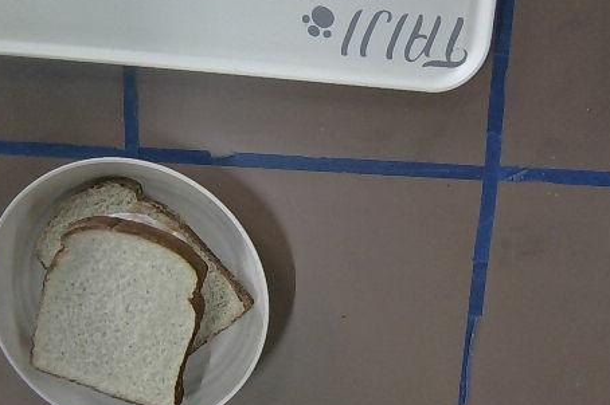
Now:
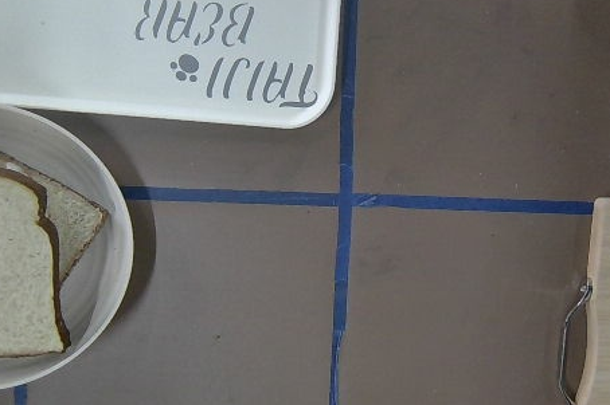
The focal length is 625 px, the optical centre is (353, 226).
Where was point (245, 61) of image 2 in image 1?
[386, 13]
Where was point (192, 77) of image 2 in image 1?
[326, 32]
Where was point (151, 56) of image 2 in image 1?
[281, 9]
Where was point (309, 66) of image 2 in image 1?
[460, 20]
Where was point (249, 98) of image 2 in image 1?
[389, 57]
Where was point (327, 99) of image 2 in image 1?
[479, 60]
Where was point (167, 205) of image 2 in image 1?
[292, 175]
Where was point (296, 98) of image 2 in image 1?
[442, 57]
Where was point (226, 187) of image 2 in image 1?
[358, 156]
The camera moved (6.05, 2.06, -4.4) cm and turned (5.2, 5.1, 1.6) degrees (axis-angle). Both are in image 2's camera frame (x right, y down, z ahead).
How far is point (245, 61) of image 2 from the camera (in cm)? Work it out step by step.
Same point in image 1: (386, 13)
Lens distortion: small
With the camera's turn undone = (386, 13) rotated by (-5.2, -5.1, -1.6) degrees = (325, 75)
Shift in x = 325 - 245 = 80 px
Pixels from centre = 325 - 353 = -28 px
Depth = (focal length * move right - pixels from centre * move ahead) / shift = (625 * 6.05 - (-28) * (-4.4)) / 80 = (3781.25 - 123.2) / 80 = 3658.05 / 80 = 45.7 cm
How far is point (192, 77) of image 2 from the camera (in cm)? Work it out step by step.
Same point in image 1: (326, 32)
Lens distortion: small
With the camera's turn undone = (326, 32) rotated by (-5.2, -5.1, -1.6) degrees = (267, 93)
Shift in x = 267 - 192 = 75 px
Pixels from centre = 267 - 353 = -86 px
Depth = (focal length * move right - pixels from centre * move ahead) / shift = (625 * 6.05 - (-86) * (-4.4)) / 75 = (3781.25 - 378.4) / 75 = 3402.85 / 75 = 45.4 cm
